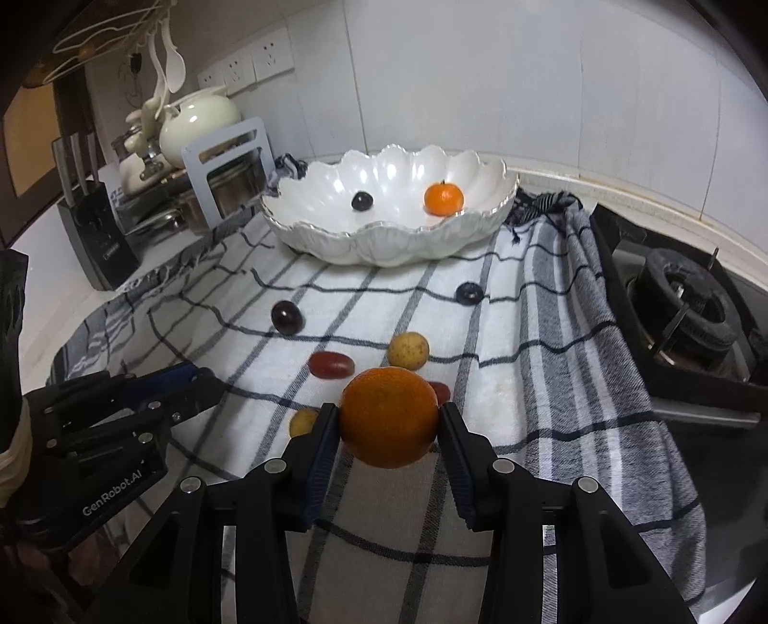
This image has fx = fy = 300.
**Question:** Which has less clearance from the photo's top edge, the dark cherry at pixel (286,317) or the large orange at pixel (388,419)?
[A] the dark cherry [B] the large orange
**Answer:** A

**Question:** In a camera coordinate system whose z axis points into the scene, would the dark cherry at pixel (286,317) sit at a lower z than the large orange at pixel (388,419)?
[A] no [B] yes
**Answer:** A

